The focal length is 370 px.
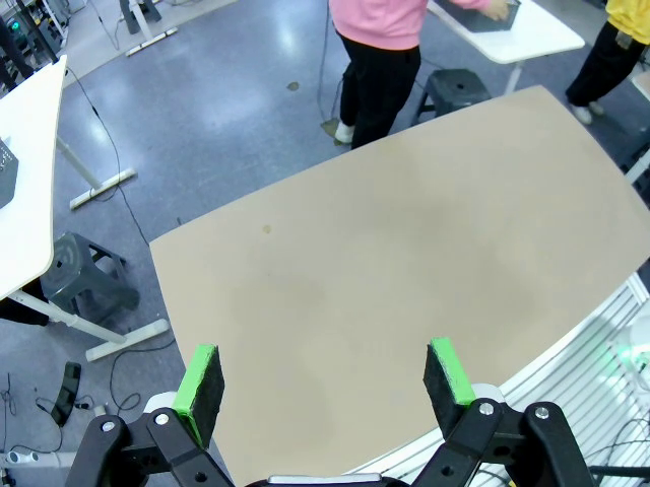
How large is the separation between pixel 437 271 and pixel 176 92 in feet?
7.637

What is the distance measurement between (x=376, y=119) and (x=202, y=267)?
93.0 cm

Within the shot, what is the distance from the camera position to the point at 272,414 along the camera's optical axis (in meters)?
0.612

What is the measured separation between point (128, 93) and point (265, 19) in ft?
4.125

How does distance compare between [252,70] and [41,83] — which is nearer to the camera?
[41,83]

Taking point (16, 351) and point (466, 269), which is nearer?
point (466, 269)

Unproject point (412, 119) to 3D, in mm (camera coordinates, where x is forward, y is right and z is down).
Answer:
(1911, 490, -724)

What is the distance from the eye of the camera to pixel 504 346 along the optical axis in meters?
0.632

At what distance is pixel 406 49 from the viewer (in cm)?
103.2

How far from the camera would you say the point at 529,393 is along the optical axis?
70.9cm

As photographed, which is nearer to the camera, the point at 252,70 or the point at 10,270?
the point at 10,270

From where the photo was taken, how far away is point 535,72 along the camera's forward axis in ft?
7.185

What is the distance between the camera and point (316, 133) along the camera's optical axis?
2.023m

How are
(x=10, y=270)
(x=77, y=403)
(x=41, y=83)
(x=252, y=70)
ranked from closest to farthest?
1. (x=10, y=270)
2. (x=41, y=83)
3. (x=77, y=403)
4. (x=252, y=70)

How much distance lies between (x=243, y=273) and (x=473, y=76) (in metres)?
1.530

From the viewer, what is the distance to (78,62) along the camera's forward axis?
2.644 meters

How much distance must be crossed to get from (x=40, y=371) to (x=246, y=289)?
171.5 centimetres

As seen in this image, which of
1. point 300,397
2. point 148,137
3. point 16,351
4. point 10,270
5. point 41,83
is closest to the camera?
point 300,397

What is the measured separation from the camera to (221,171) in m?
1.950

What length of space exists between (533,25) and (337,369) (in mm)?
1432

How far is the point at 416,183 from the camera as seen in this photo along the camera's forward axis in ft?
2.602

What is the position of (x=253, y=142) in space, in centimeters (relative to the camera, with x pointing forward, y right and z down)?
(202.4, -40.4, -61.6)

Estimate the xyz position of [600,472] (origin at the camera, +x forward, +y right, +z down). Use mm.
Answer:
(526, 603, 484)
